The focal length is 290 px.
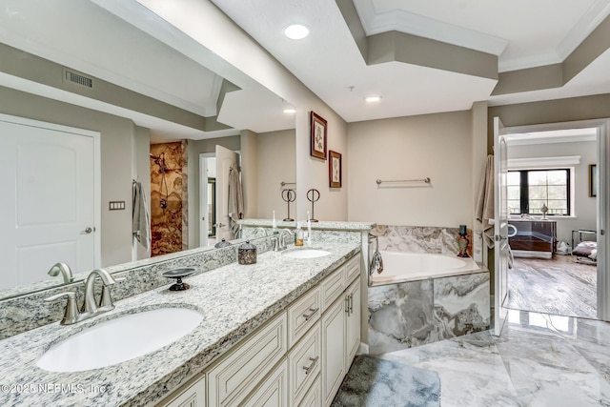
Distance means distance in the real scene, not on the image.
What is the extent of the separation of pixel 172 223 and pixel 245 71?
1.05 meters

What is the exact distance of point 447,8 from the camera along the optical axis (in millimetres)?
1994

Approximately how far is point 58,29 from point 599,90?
4056 mm

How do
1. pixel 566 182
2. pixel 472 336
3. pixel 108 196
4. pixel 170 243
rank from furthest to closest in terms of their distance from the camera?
pixel 566 182, pixel 472 336, pixel 170 243, pixel 108 196

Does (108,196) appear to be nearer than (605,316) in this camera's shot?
Yes

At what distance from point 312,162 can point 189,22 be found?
159 centimetres

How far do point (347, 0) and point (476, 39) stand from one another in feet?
4.19

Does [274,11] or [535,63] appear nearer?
[274,11]

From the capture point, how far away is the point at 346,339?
192 centimetres

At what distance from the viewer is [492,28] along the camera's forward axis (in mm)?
2223

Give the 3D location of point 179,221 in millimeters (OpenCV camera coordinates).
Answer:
(-615, 89, 1414)

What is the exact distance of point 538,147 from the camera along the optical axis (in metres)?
6.15

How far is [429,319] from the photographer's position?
2.46 meters

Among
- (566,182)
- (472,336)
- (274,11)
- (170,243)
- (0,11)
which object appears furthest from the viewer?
(566,182)

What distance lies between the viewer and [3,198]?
79cm

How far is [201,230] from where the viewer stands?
1.54m

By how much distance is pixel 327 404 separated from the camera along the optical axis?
5.19ft

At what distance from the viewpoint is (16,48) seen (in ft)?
2.64

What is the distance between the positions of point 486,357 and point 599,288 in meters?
1.69

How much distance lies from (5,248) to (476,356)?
283cm

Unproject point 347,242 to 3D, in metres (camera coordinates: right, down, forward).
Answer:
(0.34, 0.31, 2.32)

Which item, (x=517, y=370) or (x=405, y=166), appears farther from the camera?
(x=405, y=166)

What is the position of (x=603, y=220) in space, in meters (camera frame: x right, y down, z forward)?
(2.94, 0.17, 2.84)
